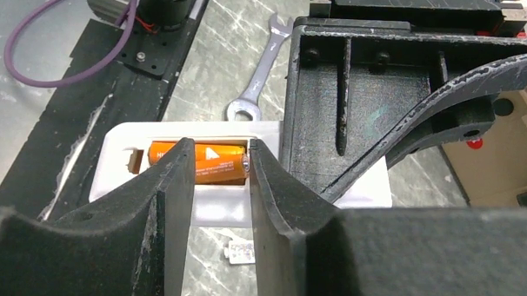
<question>Along the gripper's pointing direction, how far is the fingertip plane from the orange battery near (208,152)?</question>
<answer>Approx. 0.007m.</answer>
<question>What is the lateral distance, with direction, from the gripper tips to the orange battery near (208,152)?</question>
<answer>Left 0.006m.</answer>
